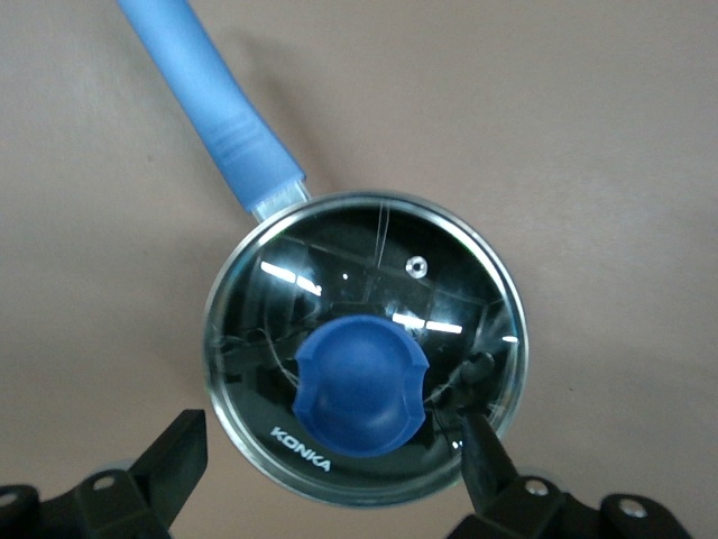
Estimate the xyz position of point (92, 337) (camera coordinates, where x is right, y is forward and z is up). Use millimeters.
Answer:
(-201, 321, -47)

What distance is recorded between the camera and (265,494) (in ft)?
1.082

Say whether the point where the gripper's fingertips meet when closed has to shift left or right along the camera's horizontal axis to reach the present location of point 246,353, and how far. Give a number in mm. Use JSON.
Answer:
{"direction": "left", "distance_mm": 51}

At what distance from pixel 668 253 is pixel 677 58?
0.131 metres

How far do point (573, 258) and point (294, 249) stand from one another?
0.202 meters

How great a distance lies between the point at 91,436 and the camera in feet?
1.078

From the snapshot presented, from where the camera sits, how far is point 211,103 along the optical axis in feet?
0.682

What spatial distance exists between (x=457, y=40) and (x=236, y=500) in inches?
14.60

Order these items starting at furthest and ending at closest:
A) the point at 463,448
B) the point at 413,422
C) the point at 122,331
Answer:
1. the point at 122,331
2. the point at 413,422
3. the point at 463,448

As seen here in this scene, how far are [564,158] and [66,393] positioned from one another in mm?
403

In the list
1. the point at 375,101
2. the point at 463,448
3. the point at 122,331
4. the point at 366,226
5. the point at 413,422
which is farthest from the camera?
the point at 122,331

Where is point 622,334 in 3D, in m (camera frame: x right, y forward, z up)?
(0.187, 0.311, -0.043)

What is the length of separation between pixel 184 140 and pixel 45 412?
23.2 centimetres

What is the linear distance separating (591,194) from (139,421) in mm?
369

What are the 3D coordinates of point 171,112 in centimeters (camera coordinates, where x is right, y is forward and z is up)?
(-13.5, 30.4, 11.4)

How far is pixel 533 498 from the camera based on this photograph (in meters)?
0.101

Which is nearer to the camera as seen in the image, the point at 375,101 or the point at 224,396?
the point at 224,396

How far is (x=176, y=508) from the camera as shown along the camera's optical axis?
0.128 m

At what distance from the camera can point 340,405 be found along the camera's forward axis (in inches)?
7.39

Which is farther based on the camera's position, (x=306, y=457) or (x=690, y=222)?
(x=690, y=222)

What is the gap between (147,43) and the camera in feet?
0.672

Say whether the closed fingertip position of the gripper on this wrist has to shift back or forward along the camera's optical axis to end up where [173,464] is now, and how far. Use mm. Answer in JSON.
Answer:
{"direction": "back", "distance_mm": 41}

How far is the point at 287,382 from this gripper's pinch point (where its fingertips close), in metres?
0.071

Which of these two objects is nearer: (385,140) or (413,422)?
(413,422)

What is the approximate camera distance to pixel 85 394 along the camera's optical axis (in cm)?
32.6

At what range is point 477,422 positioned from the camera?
5.56 inches

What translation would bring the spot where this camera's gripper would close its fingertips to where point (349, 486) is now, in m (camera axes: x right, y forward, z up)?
(0.004, 0.061, -0.048)
